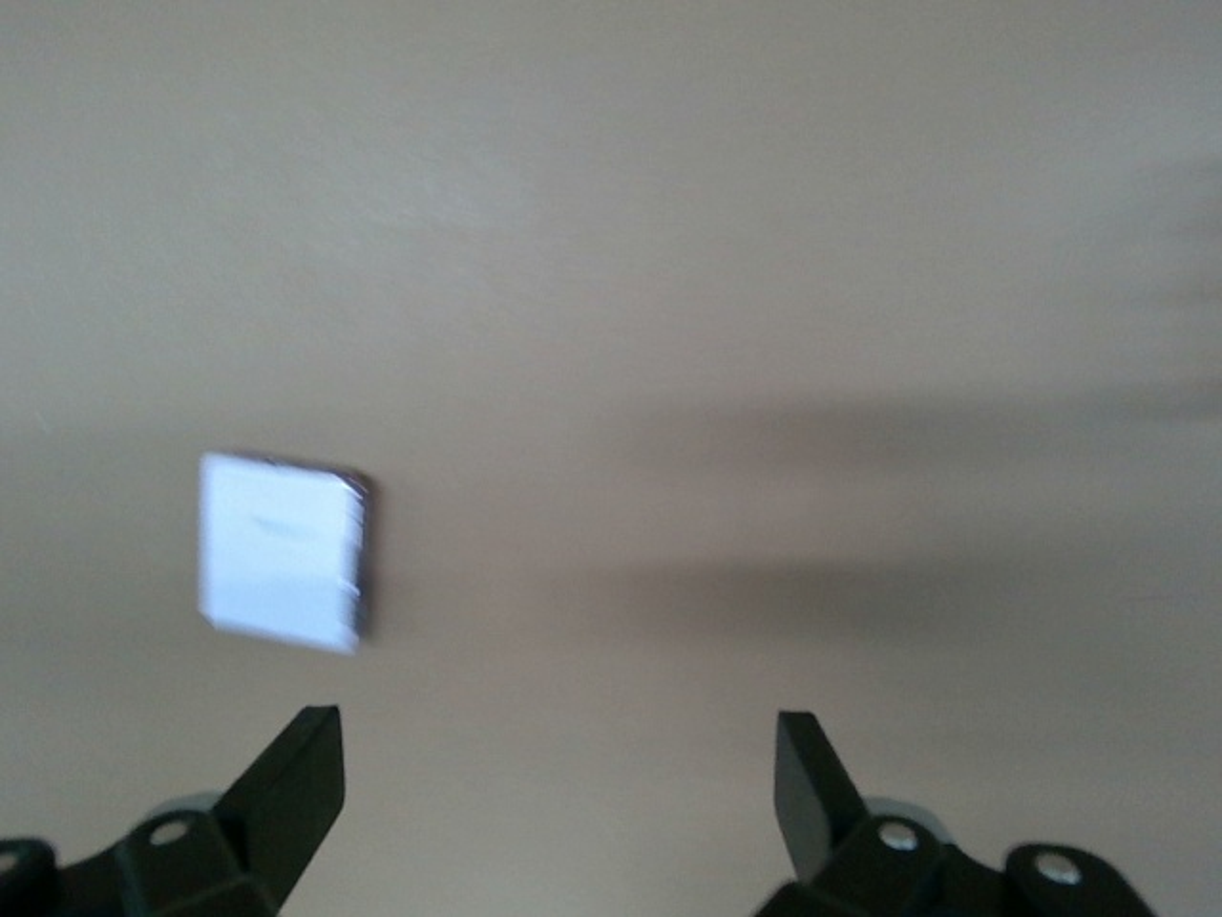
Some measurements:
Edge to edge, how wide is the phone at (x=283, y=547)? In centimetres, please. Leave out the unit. 8.4
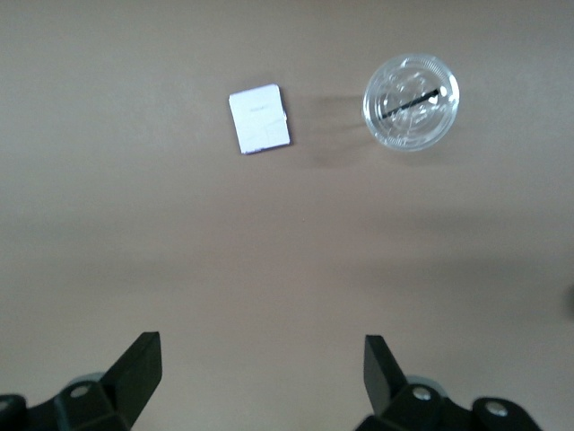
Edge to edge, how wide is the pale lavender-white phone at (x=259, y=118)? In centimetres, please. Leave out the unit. 7.8
